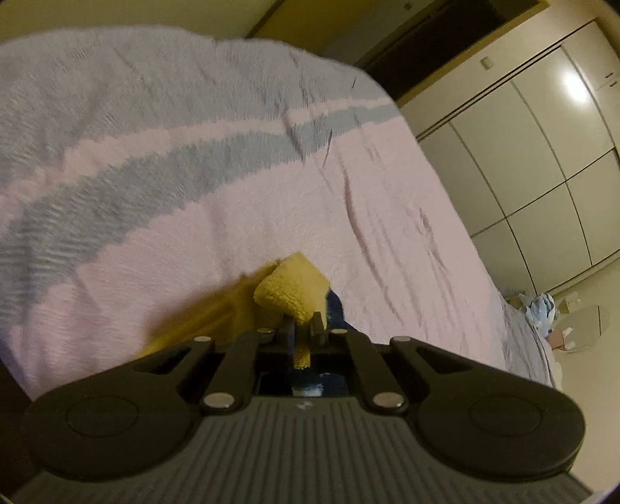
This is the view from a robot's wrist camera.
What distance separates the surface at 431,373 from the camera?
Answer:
~6.3 cm
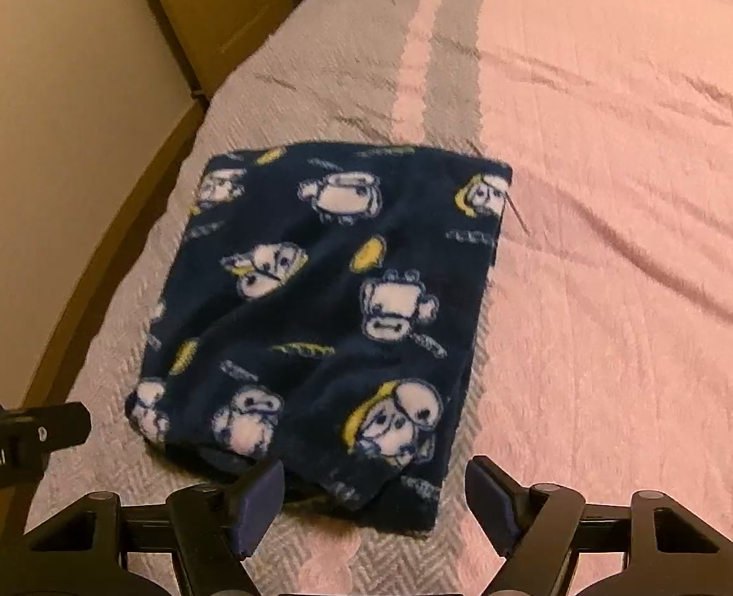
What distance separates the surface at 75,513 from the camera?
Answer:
~6.5 cm
